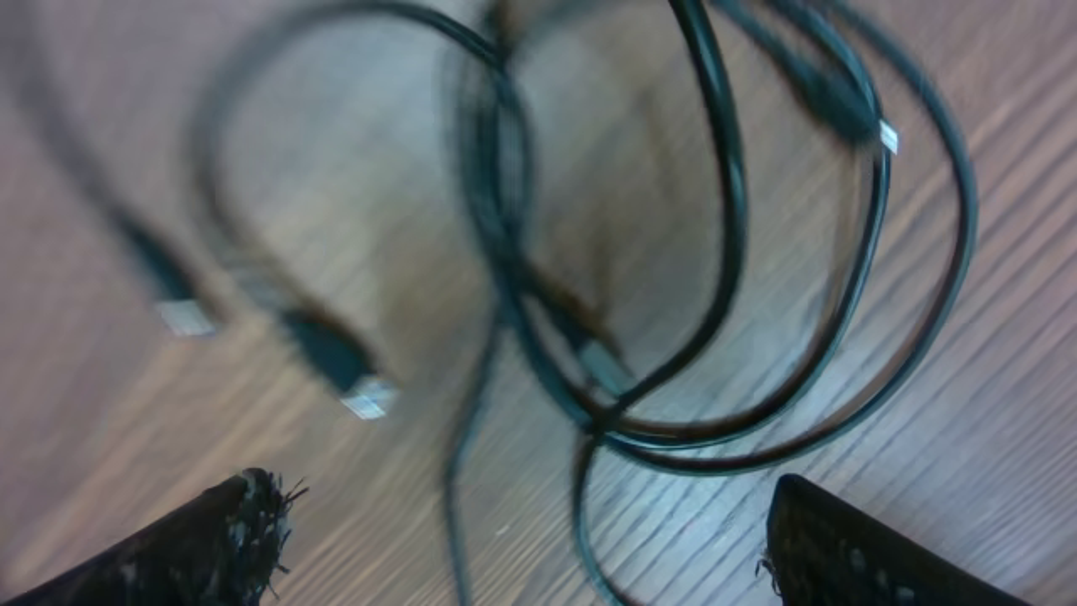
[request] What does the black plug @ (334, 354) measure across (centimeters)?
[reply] 1.7
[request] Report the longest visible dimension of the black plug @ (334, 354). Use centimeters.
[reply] 4.9
